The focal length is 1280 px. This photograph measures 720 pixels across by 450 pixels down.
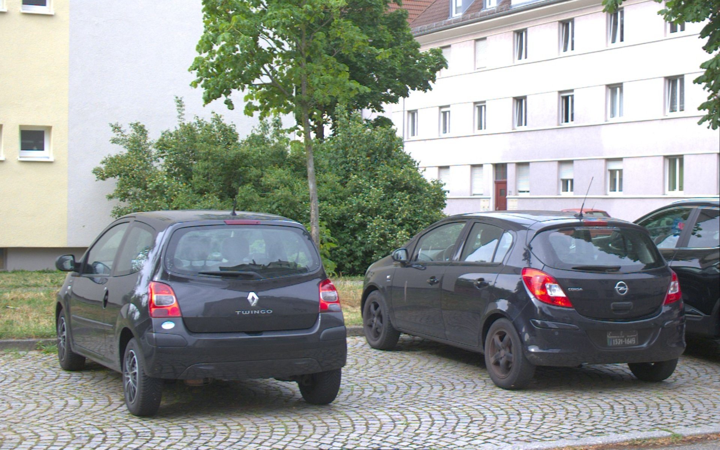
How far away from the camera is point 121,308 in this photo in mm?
9039

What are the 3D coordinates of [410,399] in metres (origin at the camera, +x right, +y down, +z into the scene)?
(0.42, 1.44, 10.36)

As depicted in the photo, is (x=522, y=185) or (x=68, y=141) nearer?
(x=68, y=141)

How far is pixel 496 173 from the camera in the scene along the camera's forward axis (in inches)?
2403

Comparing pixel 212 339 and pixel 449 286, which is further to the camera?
pixel 449 286

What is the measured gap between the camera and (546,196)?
57.2 m

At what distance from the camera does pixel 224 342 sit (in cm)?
913

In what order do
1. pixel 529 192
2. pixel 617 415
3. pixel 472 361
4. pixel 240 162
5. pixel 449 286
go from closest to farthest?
1. pixel 617 415
2. pixel 449 286
3. pixel 472 361
4. pixel 240 162
5. pixel 529 192

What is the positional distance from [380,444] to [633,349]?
276 cm

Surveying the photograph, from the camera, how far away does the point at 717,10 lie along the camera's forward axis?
17.9m

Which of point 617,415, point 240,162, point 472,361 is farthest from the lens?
point 240,162

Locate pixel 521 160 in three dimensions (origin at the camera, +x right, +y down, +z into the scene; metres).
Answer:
(7.52, -2.73, 59.00)

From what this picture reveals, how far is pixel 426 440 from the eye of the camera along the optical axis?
897 cm

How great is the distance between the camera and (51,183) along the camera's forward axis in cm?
2443

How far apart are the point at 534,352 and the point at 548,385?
851 millimetres

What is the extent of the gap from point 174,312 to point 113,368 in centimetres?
143

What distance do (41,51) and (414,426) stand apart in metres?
16.9

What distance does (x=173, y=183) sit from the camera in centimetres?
2279

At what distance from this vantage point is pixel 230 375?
29.8 ft

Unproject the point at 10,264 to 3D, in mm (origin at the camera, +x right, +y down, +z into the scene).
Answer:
(-6610, 825, 24470)

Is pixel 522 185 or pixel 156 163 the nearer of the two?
pixel 156 163

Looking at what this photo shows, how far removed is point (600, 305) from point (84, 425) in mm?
4199

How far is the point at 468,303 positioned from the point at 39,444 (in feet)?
14.3
